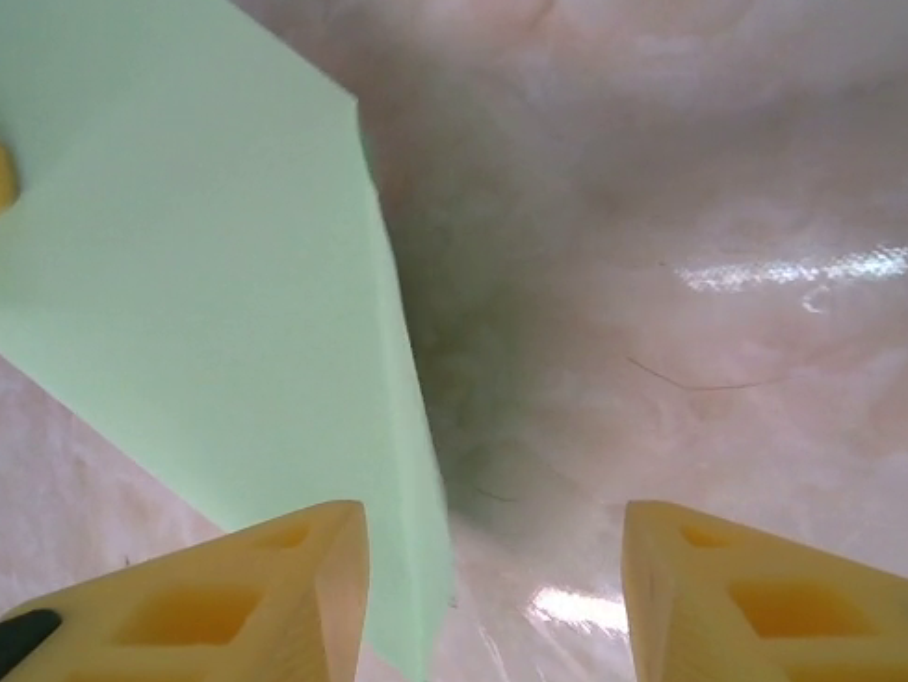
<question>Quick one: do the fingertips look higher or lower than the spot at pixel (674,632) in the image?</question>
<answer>The fingertips are higher in the image.</answer>
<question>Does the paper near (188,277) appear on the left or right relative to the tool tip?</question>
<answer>Left, judging by the image.</answer>
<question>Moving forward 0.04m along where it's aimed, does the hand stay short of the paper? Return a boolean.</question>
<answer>true</answer>
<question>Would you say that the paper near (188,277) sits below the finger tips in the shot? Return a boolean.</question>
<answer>False.</answer>
